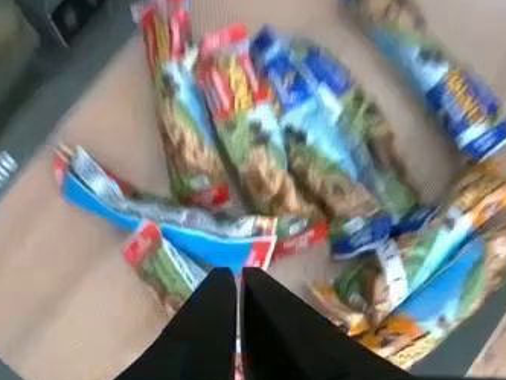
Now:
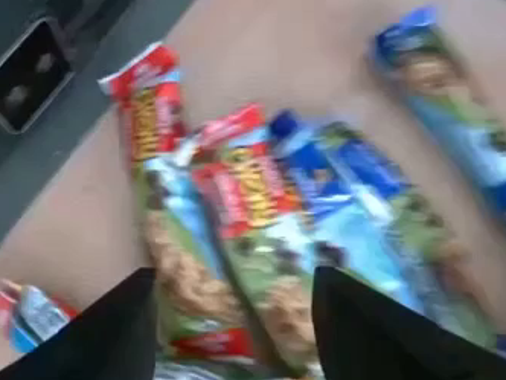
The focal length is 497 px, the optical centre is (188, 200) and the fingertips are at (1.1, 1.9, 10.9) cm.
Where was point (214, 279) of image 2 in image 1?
[207, 149]
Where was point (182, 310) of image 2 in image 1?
[184, 170]
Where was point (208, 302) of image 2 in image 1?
[202, 164]
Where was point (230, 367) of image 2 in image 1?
[217, 209]
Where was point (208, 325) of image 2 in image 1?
[202, 181]
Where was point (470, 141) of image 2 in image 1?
[409, 56]
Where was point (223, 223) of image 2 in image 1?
[216, 110]
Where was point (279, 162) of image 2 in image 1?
[259, 68]
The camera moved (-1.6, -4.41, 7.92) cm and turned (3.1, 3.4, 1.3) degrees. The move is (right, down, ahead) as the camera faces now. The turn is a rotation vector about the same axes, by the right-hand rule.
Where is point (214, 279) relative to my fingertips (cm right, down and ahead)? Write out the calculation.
Same point in image 1: (207, 149)
Lens distortion: small
Corrected for the turn = (207, 149) rotated by (-3.1, -3.4, -1.3) degrees = (177, 176)
Parallax in y = 176 - 279 = -103 px
Pixels from centre = 176 - 200 = -24 px
Depth = (focal length * move down - pixels from centre * move ahead) / parallax = (497 * (-4.41) - (-24) * 7.92) / (-103) = (-2191.77 - (-190.08)) / (-103) = -2001.69 / (-103) = 19.4 cm
Right of the camera = (x - centre x) * depth / focal length = (214 - 188) * 19.4 / 497 = 1.0 cm
Down from the camera = (y - centre y) * depth / focal length = (279 - 200) * 19.4 / 497 = 3.1 cm
Offset = (right, down, depth) - fingertips = (1.0, 3.1, 19.4) - (1.1, 1.9, 10.9) = (-0.1, 1.2, 8.5) cm
Between the fingers? no
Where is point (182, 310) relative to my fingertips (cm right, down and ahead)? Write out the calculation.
Same point in image 1: (184, 170)
Lens distortion: small
Corrected for the turn = (184, 170) rotated by (-3.1, -3.4, -1.3) degrees = (154, 197)
Parallax in y = 197 - 310 = -113 px
Pixels from centre = 197 - 200 = -3 px
Depth = (focal length * move down - pixels from centre * move ahead) / parallax = (497 * (-4.41) - (-3) * 7.92) / (-113) = (-2191.77 - (-23.76)) / (-113) = -2168.01 / (-113) = 19.2 cm
Right of the camera = (x - centre x) * depth / focal length = (182 - 188) * 19.2 / 497 = -0.2 cm
Down from the camera = (y - centre y) * depth / focal length = (310 - 200) * 19.2 / 497 = 4.2 cm
Offset = (right, down, depth) - fingertips = (-0.2, 4.2, 19.2) - (1.1, 1.9, 10.9) = (-1.3, 2.3, 8.3) cm
Between the fingers? no
